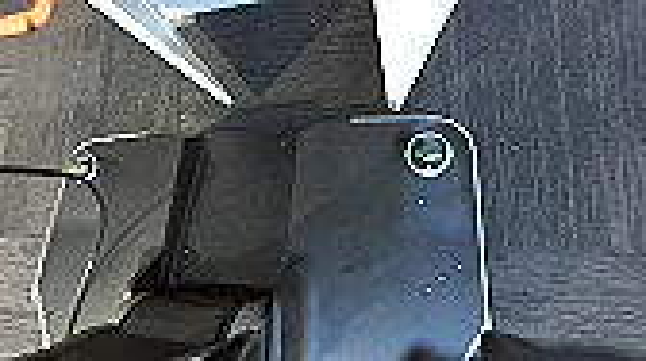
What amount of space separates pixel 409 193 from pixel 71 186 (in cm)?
54.5

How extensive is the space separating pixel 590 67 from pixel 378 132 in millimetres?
505

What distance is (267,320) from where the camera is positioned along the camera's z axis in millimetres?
380

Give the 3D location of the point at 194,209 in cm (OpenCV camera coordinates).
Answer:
(-18.9, 4.1, 52.7)

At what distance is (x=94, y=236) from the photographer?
523 millimetres

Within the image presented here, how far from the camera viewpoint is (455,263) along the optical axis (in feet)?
1.256

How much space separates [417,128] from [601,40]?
0.508 metres

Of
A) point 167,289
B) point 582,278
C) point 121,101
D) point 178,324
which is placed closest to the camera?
point 178,324

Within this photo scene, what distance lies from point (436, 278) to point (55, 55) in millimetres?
1197

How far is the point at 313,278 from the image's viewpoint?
0.419 meters

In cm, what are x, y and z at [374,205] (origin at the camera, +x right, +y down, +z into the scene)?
(7.7, 2.8, 42.4)

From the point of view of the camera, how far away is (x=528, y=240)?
0.616 metres

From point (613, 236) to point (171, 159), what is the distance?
76.6 cm

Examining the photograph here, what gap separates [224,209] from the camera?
514 millimetres

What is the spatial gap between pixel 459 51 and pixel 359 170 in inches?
17.34

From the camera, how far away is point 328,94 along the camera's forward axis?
75.7 centimetres

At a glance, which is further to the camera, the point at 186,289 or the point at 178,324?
the point at 186,289

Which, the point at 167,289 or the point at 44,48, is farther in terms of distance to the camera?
the point at 44,48

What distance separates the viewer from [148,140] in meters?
0.548

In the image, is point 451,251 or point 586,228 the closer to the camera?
point 451,251

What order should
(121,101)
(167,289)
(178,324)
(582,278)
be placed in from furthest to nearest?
(121,101), (582,278), (167,289), (178,324)

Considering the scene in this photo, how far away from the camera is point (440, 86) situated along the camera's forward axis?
700 millimetres

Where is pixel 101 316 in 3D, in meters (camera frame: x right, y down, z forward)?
(-0.305, 0.192, 0.479)
